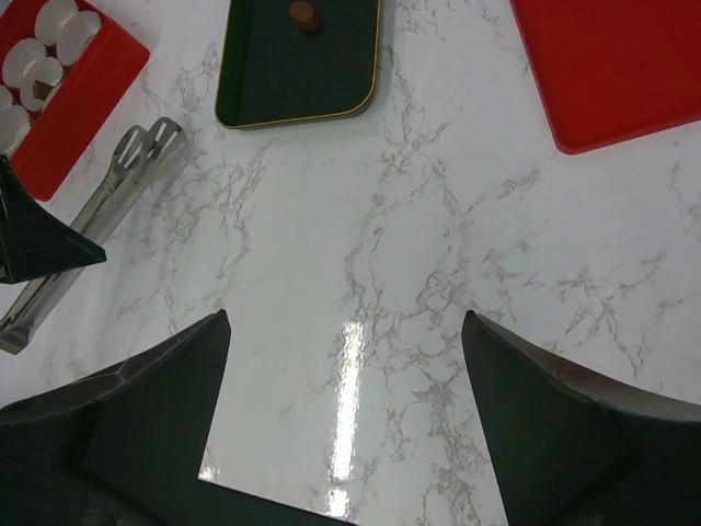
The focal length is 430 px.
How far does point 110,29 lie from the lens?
0.496m

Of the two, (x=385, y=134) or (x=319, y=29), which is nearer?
(x=385, y=134)

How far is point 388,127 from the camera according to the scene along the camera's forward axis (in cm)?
41.2

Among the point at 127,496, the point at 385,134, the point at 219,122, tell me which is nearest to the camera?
the point at 127,496

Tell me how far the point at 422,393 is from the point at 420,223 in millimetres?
147

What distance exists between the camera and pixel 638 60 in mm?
345

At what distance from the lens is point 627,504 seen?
0.065 metres

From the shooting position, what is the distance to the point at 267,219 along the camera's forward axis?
0.438 m

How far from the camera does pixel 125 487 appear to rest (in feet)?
0.267

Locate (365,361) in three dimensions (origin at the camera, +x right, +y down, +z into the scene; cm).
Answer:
(1.5, 8.5, 37.5)

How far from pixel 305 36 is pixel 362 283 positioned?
28.4cm

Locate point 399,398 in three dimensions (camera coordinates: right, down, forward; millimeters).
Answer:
(43, 113, 360)

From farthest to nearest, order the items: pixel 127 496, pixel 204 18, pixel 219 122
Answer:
pixel 204 18, pixel 219 122, pixel 127 496

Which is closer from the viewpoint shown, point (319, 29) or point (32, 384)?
point (319, 29)

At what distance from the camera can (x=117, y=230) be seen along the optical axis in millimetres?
510

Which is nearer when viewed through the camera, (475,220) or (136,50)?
(475,220)

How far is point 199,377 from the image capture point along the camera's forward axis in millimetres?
121

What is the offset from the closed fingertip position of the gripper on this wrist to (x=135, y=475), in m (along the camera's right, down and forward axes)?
(-0.041, 0.022, -0.064)

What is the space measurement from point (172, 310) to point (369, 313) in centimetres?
22.2

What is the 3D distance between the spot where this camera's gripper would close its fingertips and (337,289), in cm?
24.8

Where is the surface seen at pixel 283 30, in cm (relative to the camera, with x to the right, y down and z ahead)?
(-7.4, -26.4, 48.0)

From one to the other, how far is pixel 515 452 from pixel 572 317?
259 mm

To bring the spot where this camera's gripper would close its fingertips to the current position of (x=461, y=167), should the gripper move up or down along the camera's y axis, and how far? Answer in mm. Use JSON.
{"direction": "up", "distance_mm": 107}

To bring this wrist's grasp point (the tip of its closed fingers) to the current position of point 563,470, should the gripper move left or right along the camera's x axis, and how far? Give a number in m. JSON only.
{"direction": "right", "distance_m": 0.043}

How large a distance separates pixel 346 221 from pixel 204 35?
0.321 m

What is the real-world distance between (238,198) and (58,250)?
0.171 meters

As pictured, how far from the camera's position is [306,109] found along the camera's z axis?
1.463 feet
